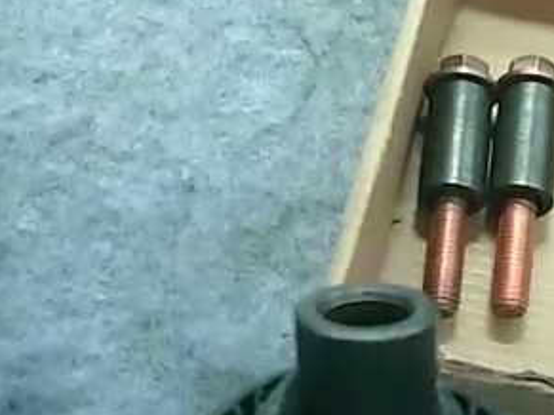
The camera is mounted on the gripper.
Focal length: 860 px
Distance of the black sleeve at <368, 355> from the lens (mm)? around 101 mm
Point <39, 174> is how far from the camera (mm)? around 246 mm
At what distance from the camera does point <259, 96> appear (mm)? around 255 mm
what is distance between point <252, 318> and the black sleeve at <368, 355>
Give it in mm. around 121 mm
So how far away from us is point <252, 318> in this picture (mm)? around 220 mm
